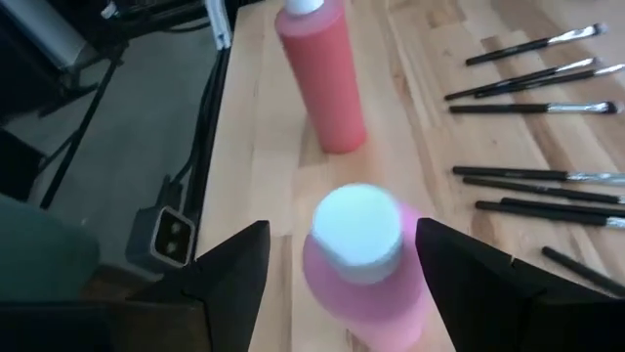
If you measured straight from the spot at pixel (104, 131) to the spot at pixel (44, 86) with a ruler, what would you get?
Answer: Around 1.0 metres, point to point.
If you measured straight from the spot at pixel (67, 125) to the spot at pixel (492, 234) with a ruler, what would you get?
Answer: Around 2.5 metres, point to point.
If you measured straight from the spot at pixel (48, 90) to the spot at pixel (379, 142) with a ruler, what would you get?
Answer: Around 2.9 metres, point to point.
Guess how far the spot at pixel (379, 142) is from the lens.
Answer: Looks like 0.3 metres.
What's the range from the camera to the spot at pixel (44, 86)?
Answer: Depth: 2.3 metres.
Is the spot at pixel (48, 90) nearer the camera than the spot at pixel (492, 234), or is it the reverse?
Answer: The spot at pixel (492, 234) is nearer.
